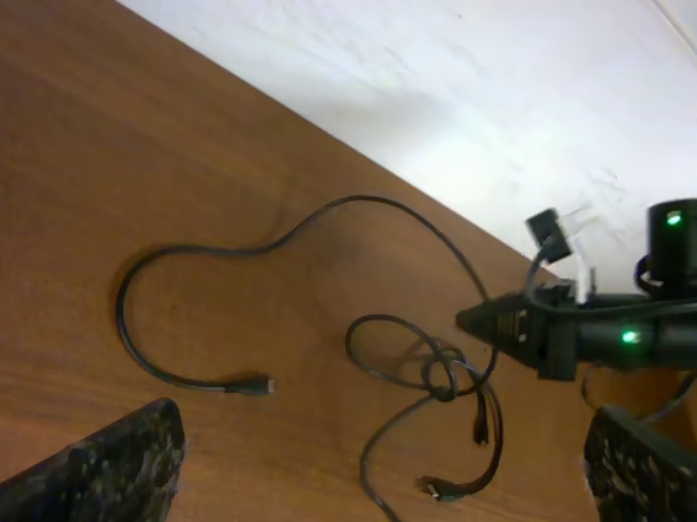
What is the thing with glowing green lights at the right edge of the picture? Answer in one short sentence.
It looks like part of a black robot arm with a pointed tip.

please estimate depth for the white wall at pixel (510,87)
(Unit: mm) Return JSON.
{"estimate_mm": 544}

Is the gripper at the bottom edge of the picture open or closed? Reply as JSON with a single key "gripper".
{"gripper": "open"}

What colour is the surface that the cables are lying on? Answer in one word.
Brown

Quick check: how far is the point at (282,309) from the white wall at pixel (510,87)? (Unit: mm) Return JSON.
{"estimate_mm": 368}

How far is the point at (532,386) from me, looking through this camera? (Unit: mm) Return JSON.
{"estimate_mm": 655}

